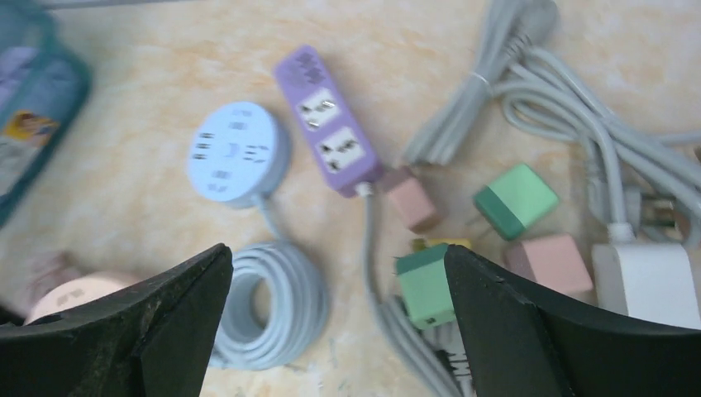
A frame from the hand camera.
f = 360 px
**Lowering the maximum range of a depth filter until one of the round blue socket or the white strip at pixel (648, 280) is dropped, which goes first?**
the round blue socket

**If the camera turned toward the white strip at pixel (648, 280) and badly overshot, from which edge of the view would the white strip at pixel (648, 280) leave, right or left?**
left

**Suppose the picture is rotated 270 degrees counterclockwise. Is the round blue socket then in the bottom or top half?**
top

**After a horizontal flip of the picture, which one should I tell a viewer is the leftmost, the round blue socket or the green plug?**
the green plug

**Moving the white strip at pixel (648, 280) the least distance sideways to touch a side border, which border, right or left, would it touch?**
right

